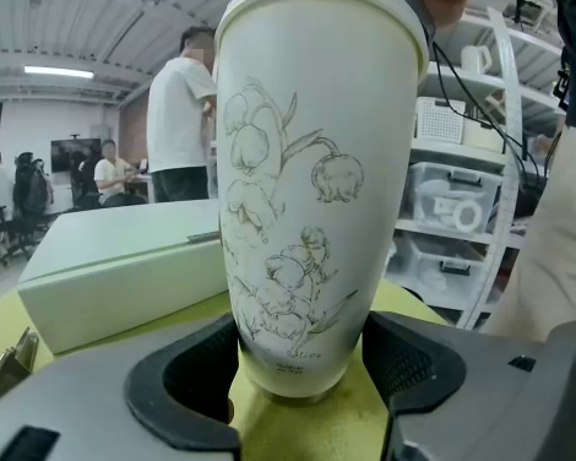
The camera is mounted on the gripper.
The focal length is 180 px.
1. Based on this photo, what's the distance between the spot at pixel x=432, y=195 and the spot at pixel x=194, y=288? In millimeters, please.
1008
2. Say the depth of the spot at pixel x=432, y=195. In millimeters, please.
750
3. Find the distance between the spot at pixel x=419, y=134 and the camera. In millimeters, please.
753
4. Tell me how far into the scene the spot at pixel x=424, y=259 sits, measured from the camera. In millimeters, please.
834
